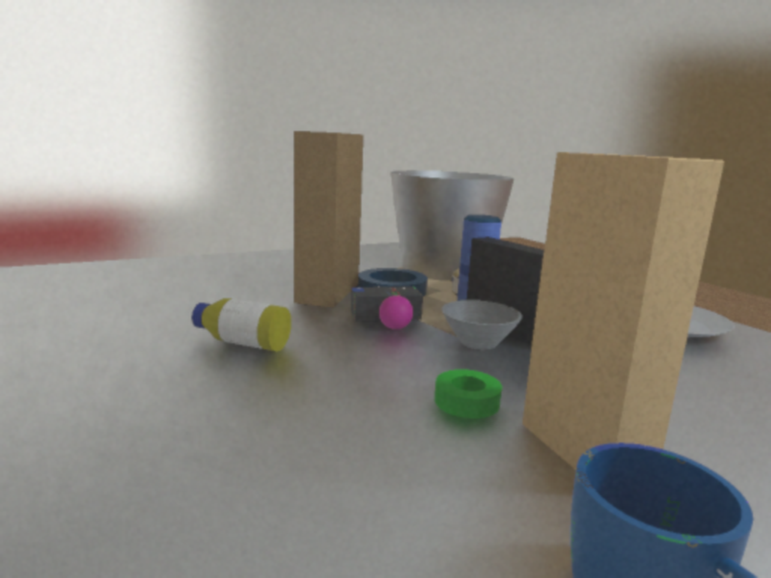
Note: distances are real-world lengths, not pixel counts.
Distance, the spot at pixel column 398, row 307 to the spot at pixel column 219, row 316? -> ~212 millimeters
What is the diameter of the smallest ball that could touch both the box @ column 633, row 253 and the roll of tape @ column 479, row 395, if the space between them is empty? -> ~27 millimeters
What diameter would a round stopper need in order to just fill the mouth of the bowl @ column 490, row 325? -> ~87 millimeters
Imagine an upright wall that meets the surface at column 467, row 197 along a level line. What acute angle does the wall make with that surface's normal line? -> ~81°
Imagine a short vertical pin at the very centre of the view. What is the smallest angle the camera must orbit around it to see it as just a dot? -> ~74°
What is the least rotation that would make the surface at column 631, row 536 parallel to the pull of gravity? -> ~0°
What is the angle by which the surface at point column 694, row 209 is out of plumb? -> ~0°
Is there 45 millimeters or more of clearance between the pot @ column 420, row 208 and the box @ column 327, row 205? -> yes
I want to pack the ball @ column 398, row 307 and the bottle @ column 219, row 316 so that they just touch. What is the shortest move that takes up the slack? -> ~116 millimeters
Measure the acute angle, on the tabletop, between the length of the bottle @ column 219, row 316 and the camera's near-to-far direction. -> ~71°
